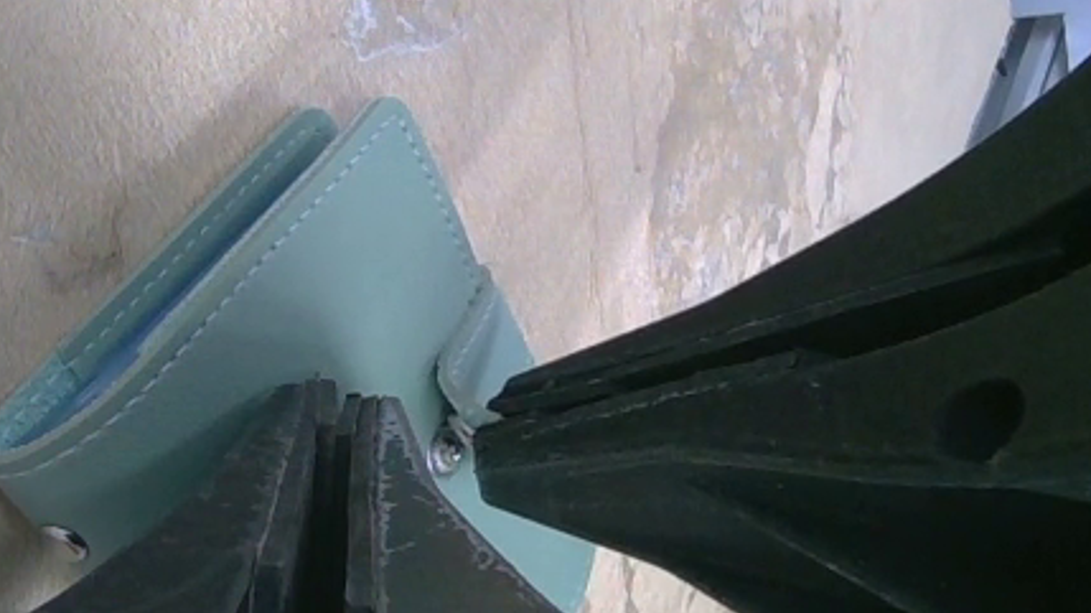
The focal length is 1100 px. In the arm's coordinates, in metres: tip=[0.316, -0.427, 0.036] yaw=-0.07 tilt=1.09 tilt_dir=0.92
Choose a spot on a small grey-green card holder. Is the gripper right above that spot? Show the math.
Small grey-green card holder: pixel (316, 278)
Where the gripper would land: (341, 412)
Gap right in the picture ≈ 0.002 m
Gap up in the picture ≈ 0.018 m
Picture right, in the arm's axes = (cos(yaw), sin(yaw)) = (cos(-0.07), sin(-0.07)) = (0.998, -0.070)
Picture up, in the arm's axes = (-sin(yaw), cos(yaw)) = (0.070, 0.998)
Move = gap right × picture right + gap up × picture up = 0.002 × (0.998, -0.070) + 0.018 × (0.070, 0.998) = (0.003, 0.018) m
Goal = tip + move = (0.316, -0.427) + (0.003, 0.018) = (0.319, -0.409) m
Length of the move = √(0.003² + 0.018²) = 0.018 m
Lined up (within 0.02 m)? 0.018 < 0.02, so yes
